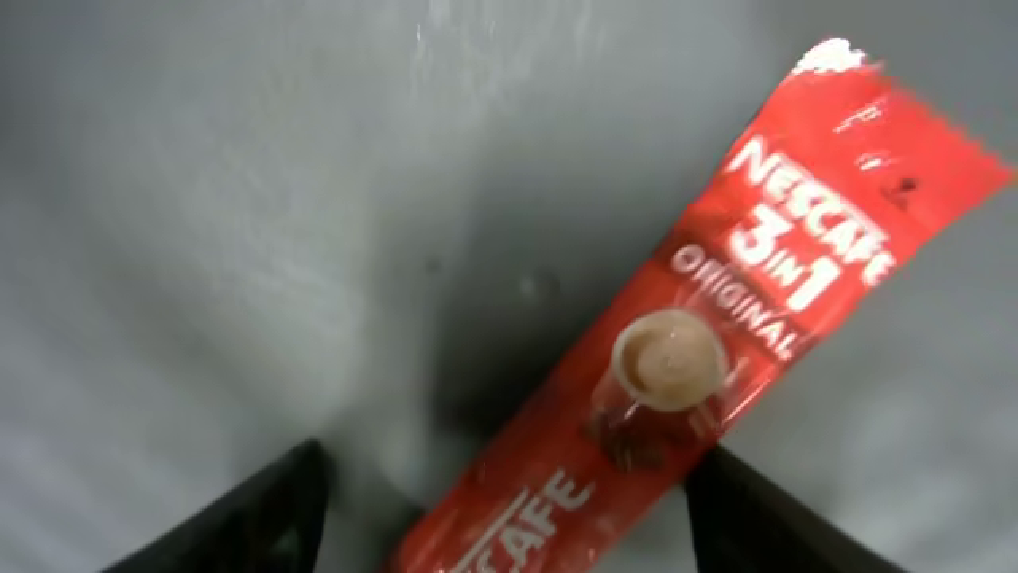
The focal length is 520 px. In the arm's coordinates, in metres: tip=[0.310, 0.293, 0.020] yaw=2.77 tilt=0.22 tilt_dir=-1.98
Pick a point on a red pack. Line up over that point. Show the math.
Red pack: pixel (850, 174)
Spot straight below the gripper: (505, 470)
Offset right in the image ≈ 0.052 m
Offset up in the image ≈ 0.055 m
Image right, in the arm's axes = (cos(yaw), sin(yaw)) = (cos(2.77), sin(2.77)) = (-0.932, 0.363)
Image up, in the arm's axes = (-sin(yaw), cos(yaw)) = (-0.363, -0.932)
Move = offset right × image right + offset up × image up = 0.052 × (-0.932, 0.363) + 0.055 × (-0.363, -0.932) = (-0.068, -0.032) m
Goal = tip + move = (0.310, 0.293) + (-0.068, -0.032) = (0.242, 0.261) m
Length of the move = √((-0.068)² + (-0.032)²) = 0.075 m
Already lined up (within 0.02 m)? 0.075 ≥ 0.02, so no
